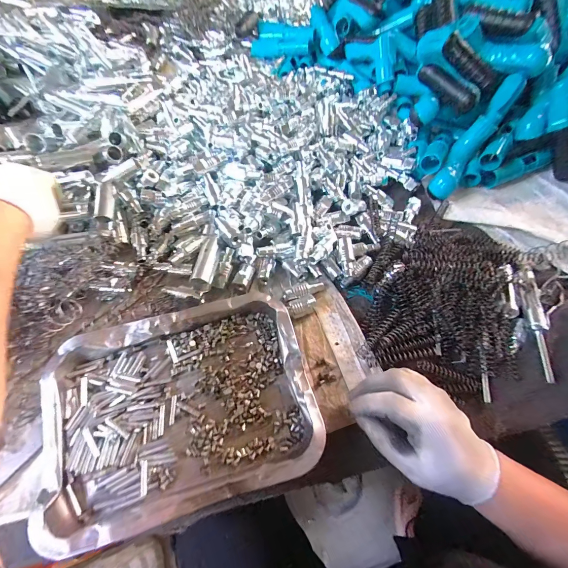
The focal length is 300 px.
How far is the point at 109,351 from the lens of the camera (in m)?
0.33

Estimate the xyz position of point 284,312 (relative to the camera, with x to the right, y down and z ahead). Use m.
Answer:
(0.001, 0.031, 0.332)

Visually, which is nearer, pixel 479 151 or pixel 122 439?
pixel 122 439

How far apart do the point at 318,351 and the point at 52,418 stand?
27.3 centimetres

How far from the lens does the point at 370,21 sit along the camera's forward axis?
60.0 centimetres

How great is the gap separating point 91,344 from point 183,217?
18.5 centimetres

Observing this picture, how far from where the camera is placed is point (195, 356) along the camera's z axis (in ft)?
1.08

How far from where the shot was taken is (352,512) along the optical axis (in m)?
0.77

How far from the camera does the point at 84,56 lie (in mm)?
570

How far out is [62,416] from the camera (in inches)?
11.45

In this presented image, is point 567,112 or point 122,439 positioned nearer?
point 122,439

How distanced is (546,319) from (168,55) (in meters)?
0.84

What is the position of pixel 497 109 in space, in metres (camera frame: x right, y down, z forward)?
(0.344, -0.281, 0.481)

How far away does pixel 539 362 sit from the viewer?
0.32 metres

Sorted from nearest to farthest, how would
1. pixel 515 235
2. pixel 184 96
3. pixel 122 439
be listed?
pixel 122 439 < pixel 515 235 < pixel 184 96

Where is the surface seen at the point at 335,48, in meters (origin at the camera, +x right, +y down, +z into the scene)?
(0.105, -0.478, 0.606)

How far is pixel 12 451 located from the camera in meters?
0.29

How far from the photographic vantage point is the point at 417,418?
246 mm

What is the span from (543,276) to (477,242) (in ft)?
0.31

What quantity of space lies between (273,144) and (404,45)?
41.1 centimetres

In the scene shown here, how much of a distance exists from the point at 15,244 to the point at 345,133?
465 mm

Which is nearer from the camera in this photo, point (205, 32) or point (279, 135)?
point (279, 135)

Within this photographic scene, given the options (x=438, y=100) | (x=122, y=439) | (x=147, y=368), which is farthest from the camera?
(x=438, y=100)
